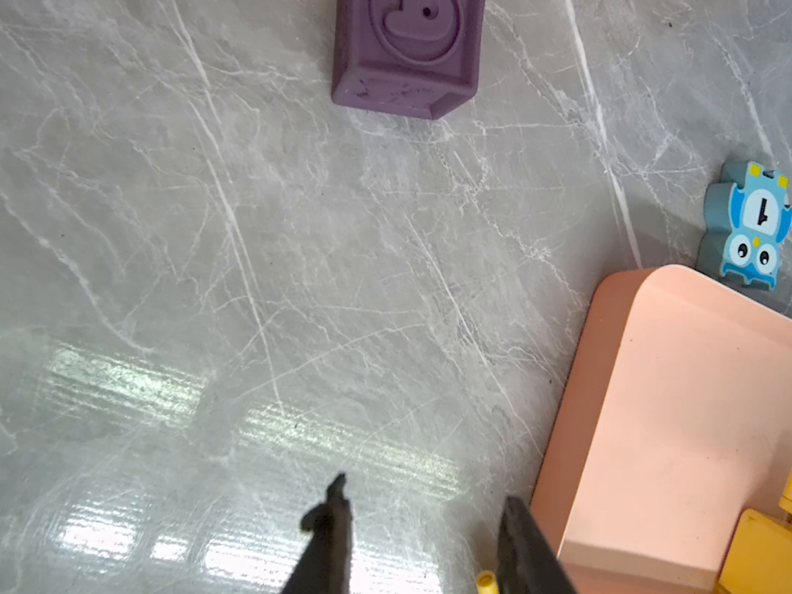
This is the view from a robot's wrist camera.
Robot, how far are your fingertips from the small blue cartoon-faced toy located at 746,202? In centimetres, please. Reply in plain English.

Right now, the small blue cartoon-faced toy located at 746,202 is 29.2 centimetres from the gripper tips.

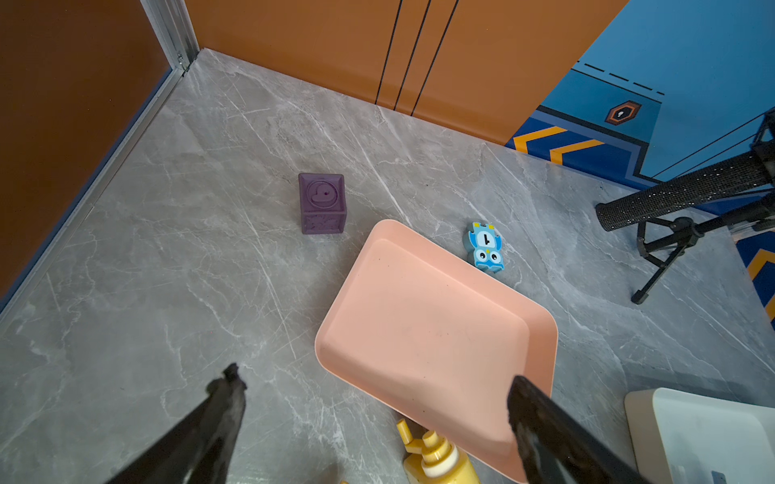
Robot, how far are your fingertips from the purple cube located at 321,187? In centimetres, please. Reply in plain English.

Right now, the purple cube located at 321,187 is 27.1 centimetres from the gripper tips.

